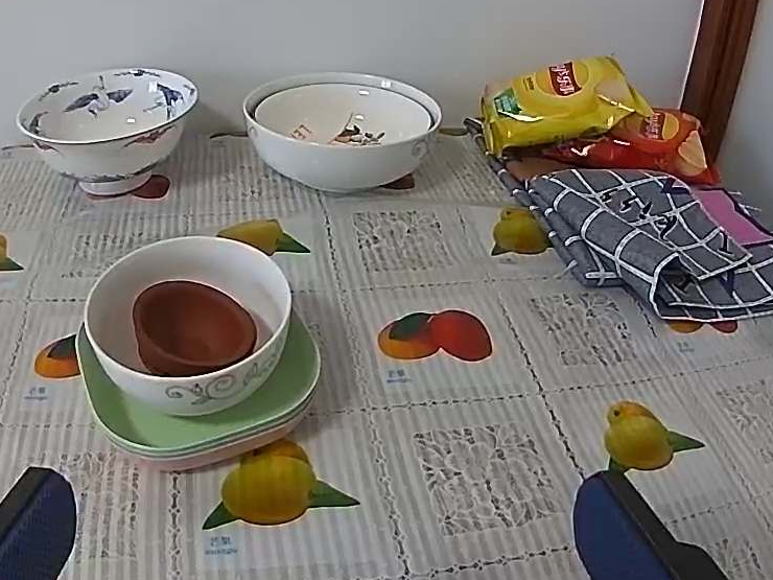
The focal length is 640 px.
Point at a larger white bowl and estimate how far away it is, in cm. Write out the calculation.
Pixel: (228, 265)
Edges: (85, 325), (287, 325)
Size in the image = 287 - 85 = 202 px
Physical size ≈ 12.1 cm
Depth = focal length * physical size / size in the image = 640 * 12.1 / 202 = 38.3 cm
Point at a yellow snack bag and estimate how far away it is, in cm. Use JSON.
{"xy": [570, 100], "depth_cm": 62.9}
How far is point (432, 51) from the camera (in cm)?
71.2
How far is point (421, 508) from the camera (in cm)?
35.3
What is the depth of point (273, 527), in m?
0.337
